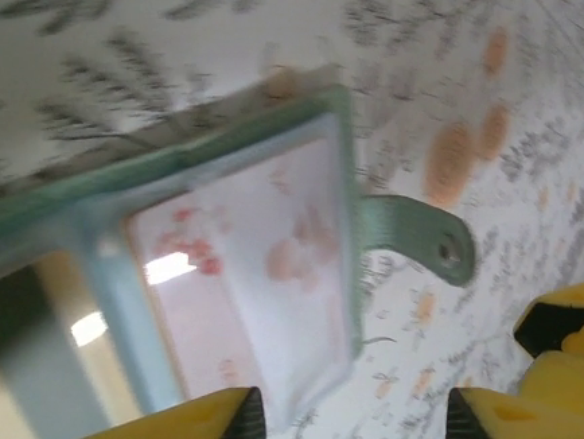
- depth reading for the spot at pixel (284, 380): 6.7 in.
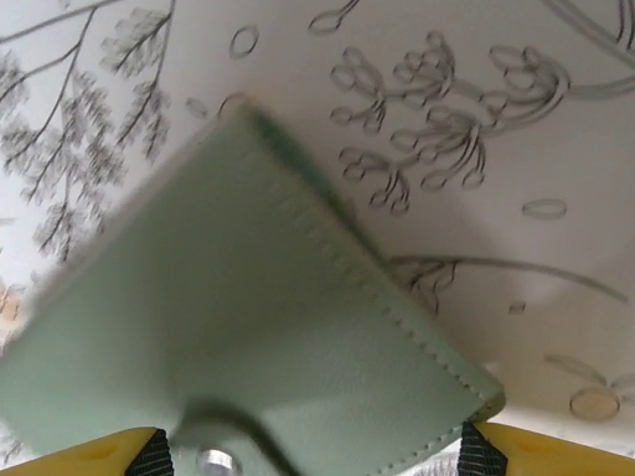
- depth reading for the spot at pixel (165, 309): 3.5 in.
